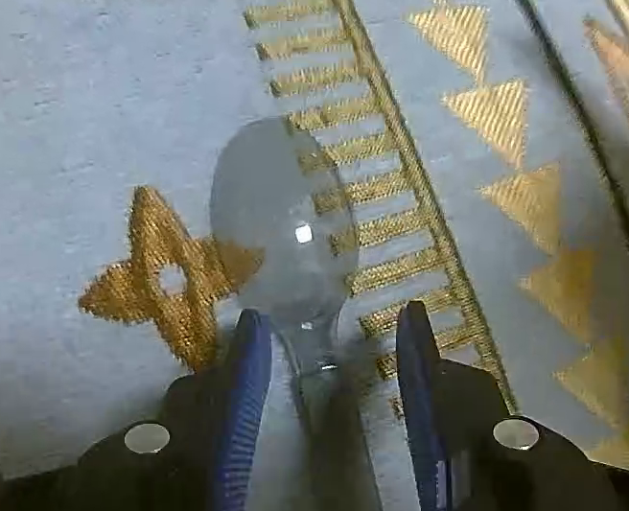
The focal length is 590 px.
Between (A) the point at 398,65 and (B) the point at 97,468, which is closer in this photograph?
(B) the point at 97,468

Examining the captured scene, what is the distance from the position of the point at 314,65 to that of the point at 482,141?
0.168 ft

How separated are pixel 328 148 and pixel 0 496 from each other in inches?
4.36

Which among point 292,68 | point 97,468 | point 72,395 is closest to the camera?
point 97,468

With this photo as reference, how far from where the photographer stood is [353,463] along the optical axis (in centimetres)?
13.7

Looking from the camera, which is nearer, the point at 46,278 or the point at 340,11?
the point at 46,278

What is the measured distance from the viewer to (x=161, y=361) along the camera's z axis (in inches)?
5.21

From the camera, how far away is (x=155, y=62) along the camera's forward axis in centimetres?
14.3

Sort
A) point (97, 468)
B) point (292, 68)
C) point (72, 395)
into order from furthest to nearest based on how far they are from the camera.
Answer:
point (292, 68) → point (72, 395) → point (97, 468)

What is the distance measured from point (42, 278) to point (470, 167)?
11.4cm

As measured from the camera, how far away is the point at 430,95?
0.157m

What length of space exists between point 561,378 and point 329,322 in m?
0.068

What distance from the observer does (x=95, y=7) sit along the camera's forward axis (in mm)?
142

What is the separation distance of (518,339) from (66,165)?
0.407 feet

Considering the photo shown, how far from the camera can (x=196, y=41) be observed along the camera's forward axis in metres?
0.146

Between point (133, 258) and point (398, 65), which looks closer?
point (133, 258)

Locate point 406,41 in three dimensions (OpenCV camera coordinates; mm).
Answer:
(26, -60, 158)

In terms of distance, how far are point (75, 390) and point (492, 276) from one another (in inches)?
4.27

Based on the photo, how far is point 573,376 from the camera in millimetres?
152

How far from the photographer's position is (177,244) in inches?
5.41

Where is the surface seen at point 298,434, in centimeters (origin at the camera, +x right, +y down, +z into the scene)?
(-0.4, 4.3, 13.6)

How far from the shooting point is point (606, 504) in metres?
0.068

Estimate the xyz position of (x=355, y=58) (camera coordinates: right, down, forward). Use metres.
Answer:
(0.011, -0.054, 0.154)
